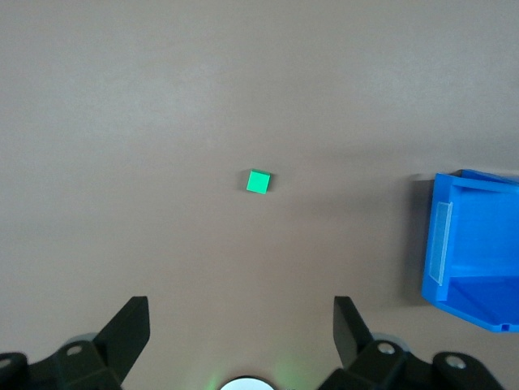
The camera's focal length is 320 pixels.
How much left-right adjustment before the fingers are lined up with the green cube (cm)?
Answer:
right: 0.3 centimetres
With 100 centimetres more along my pointing direction, would I still be short of the green cube?
Answer:
no
The green cube: does the gripper go up or down in its camera picture to point straight at it?
Answer:
up
